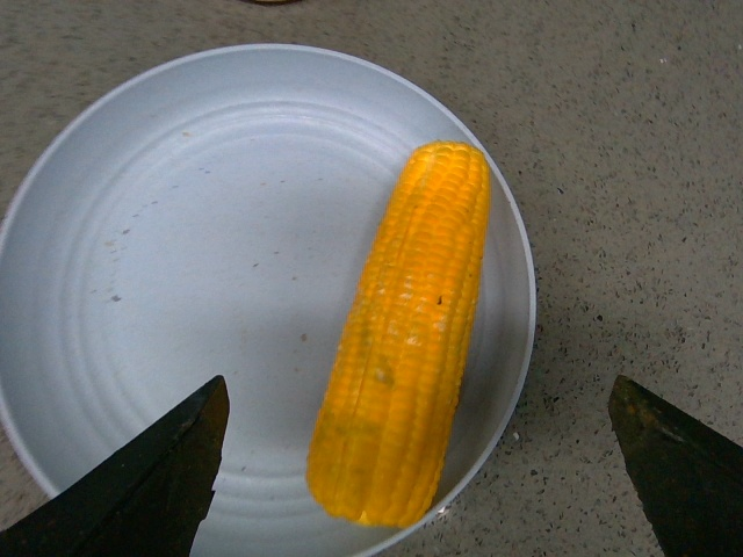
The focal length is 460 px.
[INFO] the pale blue plate z distance from camera: 21.2 cm
[INFO] direct distance the pale blue plate at (175, 267)–the yellow corn at (406, 331): 11.5 cm
[INFO] approx. length of the yellow corn: 14.9 cm
